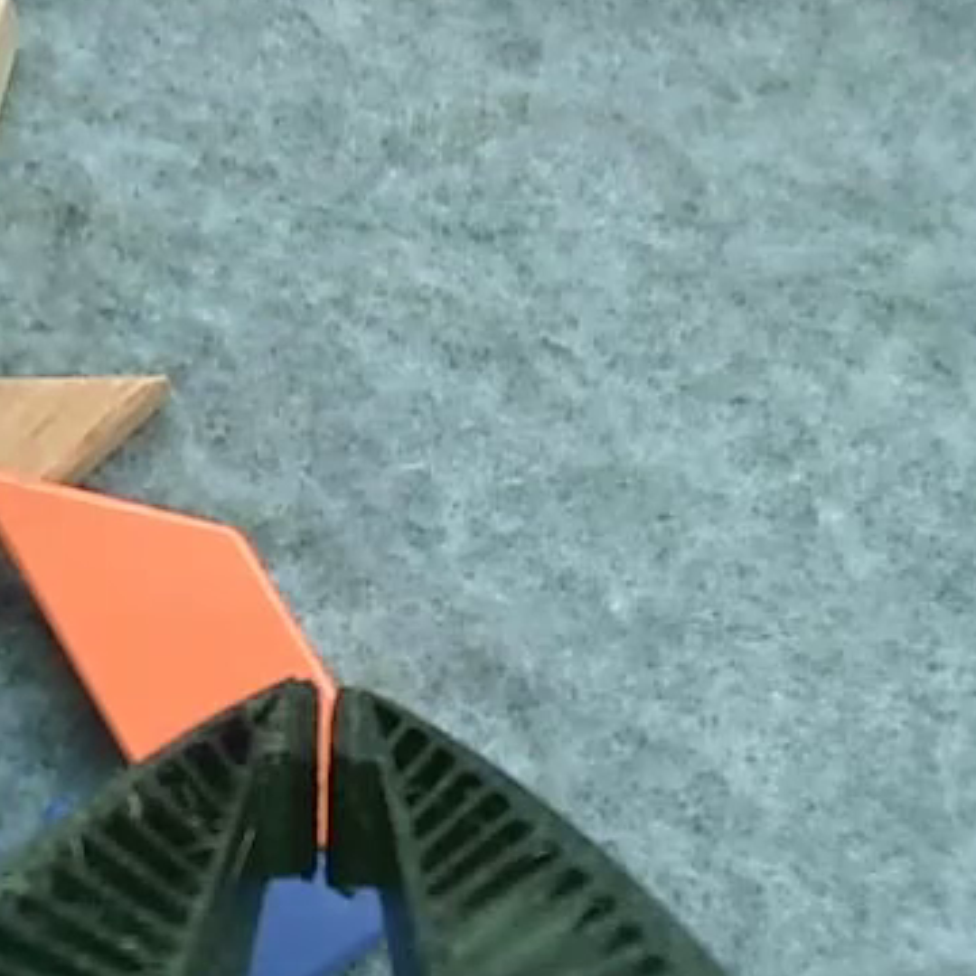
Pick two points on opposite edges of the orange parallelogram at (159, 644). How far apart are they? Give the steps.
Actual size ≈ 2.5 cm
Edges: (88, 687), (270, 578)
Apparent size = √((270 − 88)² + (687 − 578)²) = 212 px
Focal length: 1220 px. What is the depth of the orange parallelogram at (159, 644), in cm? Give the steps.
Distance = focal length × actual size / apparent size = 1220 × 2.5 / 212 = 14.4 cm
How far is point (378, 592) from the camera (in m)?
0.17
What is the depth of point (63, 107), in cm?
19.1
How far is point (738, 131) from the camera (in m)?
0.20
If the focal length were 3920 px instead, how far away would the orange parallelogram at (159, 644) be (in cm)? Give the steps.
Distance = focal length × actual size / apparent size = 3920 × 2.5 / 212 = 46.2 cm
